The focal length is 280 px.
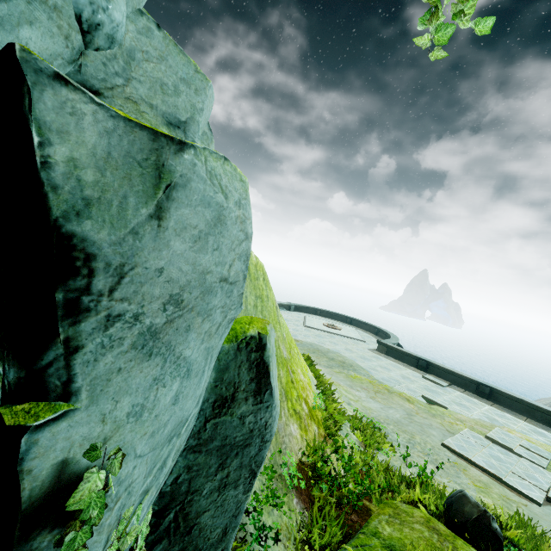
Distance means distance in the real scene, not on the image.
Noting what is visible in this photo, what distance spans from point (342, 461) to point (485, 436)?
27.2 feet

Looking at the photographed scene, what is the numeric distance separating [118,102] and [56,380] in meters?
2.07

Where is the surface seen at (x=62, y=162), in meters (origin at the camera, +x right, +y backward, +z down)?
(-1.15, -1.49, -0.61)

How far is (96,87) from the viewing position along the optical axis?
2080 mm

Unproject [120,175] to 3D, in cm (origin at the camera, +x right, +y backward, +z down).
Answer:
(-95, -170, -62)

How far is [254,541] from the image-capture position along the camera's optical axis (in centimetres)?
369

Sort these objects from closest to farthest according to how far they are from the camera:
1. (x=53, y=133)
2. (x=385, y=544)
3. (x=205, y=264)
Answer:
(x=53, y=133), (x=205, y=264), (x=385, y=544)

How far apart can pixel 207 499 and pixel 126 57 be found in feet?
14.2

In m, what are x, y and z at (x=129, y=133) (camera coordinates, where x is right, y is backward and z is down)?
(-0.92, -1.74, -0.90)

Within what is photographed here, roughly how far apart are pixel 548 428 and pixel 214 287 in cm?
2051

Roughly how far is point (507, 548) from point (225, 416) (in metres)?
5.22

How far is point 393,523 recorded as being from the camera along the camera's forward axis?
417 cm

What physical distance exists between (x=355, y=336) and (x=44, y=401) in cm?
2643

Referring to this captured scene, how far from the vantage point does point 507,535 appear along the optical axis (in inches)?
175

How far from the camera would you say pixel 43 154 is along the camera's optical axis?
1426mm

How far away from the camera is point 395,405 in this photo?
11.2 meters

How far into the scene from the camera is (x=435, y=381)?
57.1 feet

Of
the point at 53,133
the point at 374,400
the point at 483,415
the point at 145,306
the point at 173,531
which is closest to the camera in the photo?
the point at 53,133

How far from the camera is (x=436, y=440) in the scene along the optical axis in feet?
30.1

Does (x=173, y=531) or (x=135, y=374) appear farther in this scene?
(x=173, y=531)

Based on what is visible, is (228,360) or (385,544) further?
(385,544)

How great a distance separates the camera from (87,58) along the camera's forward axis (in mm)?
2008

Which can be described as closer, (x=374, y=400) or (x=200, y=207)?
(x=200, y=207)
